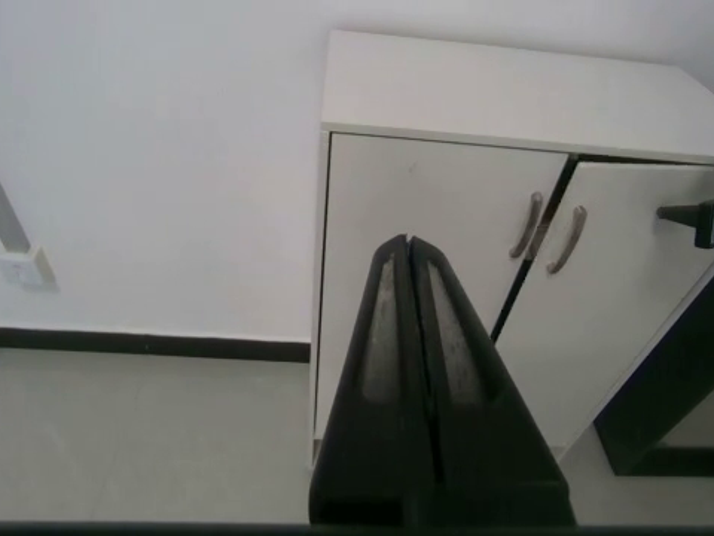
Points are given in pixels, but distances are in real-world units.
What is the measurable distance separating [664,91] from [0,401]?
1.294m

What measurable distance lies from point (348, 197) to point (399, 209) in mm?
56

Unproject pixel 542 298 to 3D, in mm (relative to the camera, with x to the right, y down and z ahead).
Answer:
(241, 40, 621)

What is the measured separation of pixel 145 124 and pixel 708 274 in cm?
81.0

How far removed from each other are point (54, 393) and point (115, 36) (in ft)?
2.456

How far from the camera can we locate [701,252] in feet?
1.869

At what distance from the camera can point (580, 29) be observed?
65.5cm

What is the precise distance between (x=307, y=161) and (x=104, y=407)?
2.241ft

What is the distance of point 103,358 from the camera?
1083 mm

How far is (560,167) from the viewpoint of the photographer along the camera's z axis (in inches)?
19.22

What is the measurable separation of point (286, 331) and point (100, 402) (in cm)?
41.1

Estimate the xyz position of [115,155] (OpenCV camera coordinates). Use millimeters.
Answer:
(-382, -178, 776)

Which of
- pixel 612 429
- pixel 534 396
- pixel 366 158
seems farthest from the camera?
pixel 612 429

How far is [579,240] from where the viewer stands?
554 mm

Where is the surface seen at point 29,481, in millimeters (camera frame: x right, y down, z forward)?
(-612, 399, 908)

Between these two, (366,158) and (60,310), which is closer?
(366,158)

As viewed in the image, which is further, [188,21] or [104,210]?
[104,210]

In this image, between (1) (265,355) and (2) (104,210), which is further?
(1) (265,355)

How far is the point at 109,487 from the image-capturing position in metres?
0.912

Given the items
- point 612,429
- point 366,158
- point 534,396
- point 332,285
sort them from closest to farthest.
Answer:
point 366,158
point 332,285
point 534,396
point 612,429

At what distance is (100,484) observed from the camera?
3.002 feet

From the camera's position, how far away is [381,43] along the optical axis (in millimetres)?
621

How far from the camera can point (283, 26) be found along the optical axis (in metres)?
0.651
